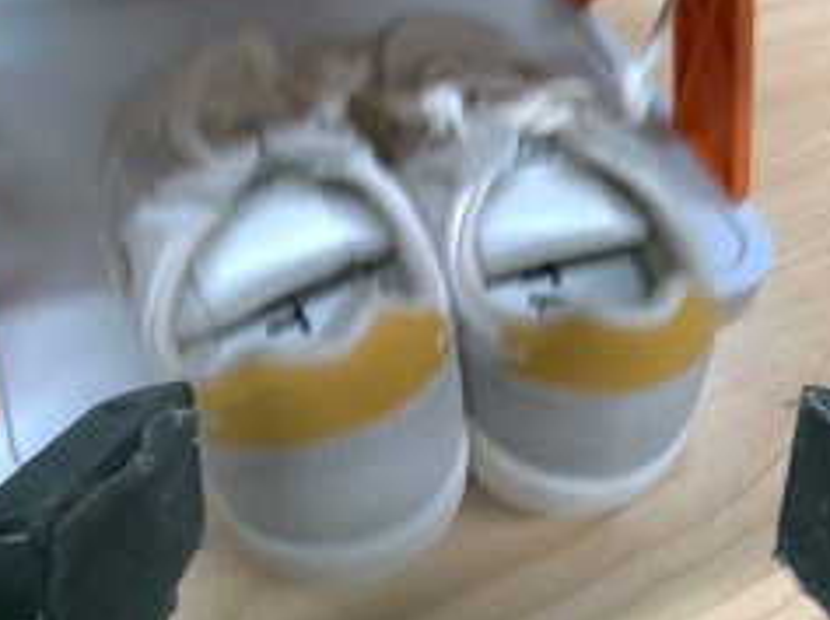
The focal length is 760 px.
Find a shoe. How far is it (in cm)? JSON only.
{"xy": [278, 278], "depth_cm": 16.3}
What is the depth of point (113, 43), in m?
0.27
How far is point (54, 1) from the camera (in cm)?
27.8
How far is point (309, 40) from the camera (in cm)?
27.7
